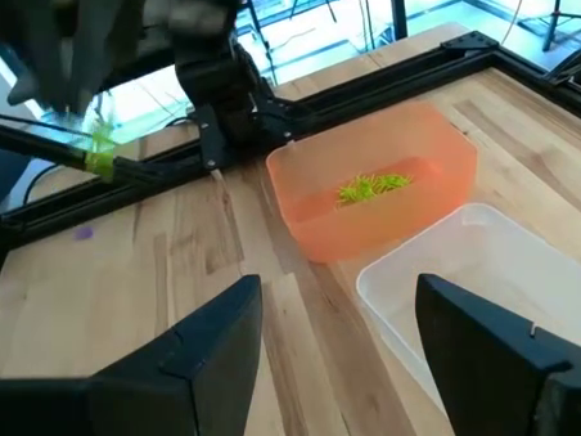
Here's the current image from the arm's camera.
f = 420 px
* **camera range to the spot at [341, 278] (cm):** 39.1
* **camera range to the spot at [265, 278] (cm):** 41.7
* **camera range to the spot at [512, 179] (cm):** 41.7
* **camera range to the spot at [415, 62] (cm):** 60.7
* **camera range to the spot at [427, 22] (cm):** 267.4
